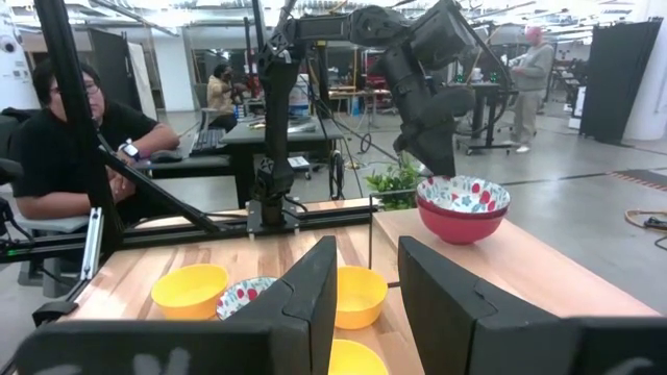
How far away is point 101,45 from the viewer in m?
3.423

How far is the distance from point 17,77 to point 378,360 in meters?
4.538

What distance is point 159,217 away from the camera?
0.963 meters

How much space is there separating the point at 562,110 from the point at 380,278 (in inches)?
247.37

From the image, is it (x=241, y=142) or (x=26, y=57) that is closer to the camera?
(x=241, y=142)

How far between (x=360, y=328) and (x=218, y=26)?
16.207ft

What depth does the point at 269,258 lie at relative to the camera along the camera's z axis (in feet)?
2.331

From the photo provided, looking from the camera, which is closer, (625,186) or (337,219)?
(337,219)

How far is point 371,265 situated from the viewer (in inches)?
26.76

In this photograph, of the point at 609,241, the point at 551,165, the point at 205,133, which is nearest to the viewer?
the point at 205,133

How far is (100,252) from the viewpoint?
0.723 m

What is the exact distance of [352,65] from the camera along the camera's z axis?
4.917m

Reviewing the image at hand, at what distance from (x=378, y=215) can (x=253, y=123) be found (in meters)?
1.108

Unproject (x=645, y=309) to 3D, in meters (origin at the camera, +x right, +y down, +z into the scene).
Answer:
(0.301, 0.116, 0.324)

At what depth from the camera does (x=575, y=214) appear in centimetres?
291.6

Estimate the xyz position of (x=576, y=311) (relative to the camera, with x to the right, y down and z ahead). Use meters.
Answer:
(0.235, 0.119, 0.325)

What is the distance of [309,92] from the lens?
5.331 feet
